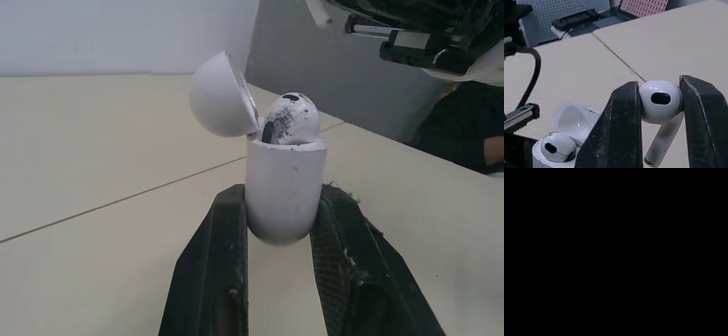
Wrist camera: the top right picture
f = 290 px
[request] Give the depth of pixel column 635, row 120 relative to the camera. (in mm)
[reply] 73 millimeters
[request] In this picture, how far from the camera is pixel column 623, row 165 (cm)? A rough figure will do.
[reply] 6 centimeters
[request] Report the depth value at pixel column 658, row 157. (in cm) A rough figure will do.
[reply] 11 centimeters
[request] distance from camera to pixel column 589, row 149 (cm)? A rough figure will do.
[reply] 7 centimeters
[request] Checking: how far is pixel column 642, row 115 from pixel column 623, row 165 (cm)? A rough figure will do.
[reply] 3 centimeters
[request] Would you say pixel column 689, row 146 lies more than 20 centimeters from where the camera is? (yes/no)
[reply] No
